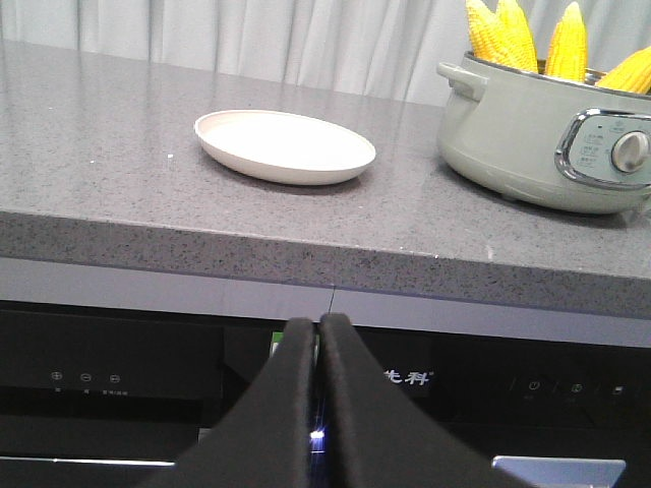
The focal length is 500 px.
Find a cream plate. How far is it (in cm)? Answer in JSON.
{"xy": [285, 146], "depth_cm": 57.9}
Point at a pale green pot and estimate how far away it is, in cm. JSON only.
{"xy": [529, 142], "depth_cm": 50.1}
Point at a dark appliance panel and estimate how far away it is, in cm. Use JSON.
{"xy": [112, 376], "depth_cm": 45.0}
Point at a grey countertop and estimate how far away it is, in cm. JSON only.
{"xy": [122, 193], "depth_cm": 42.1}
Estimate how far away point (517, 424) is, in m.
0.53
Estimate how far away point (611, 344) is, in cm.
48.8
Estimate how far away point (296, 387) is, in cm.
8.4
